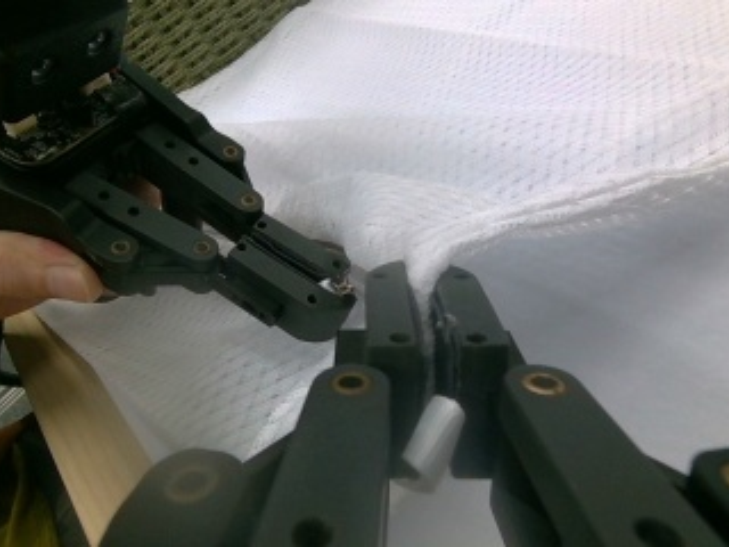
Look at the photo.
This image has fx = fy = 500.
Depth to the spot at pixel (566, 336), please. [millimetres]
175 millimetres
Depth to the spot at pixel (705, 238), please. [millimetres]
177 millimetres
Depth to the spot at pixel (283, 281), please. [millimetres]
159 millimetres
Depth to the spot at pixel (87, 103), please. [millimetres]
169 millimetres
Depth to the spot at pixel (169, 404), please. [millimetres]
213 millimetres
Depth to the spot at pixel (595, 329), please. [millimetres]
172 millimetres
